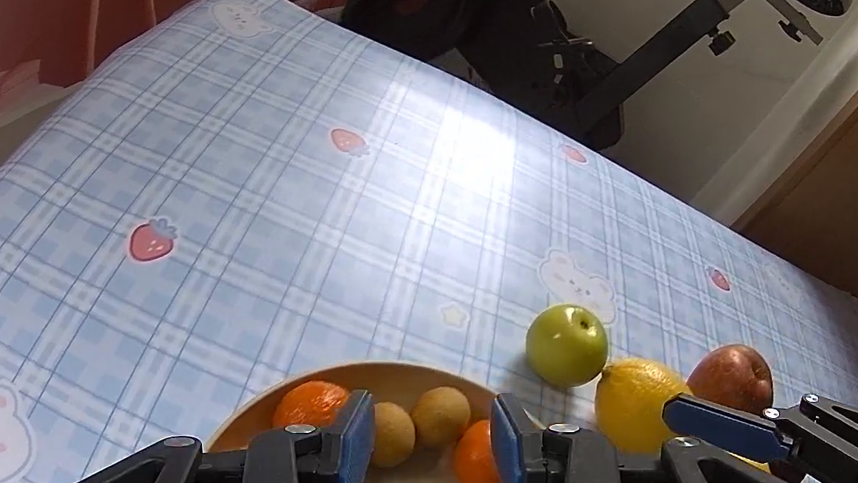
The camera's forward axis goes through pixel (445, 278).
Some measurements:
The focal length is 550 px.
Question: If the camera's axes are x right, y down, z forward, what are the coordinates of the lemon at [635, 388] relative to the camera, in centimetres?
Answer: (11.0, 5.9, 27.5)

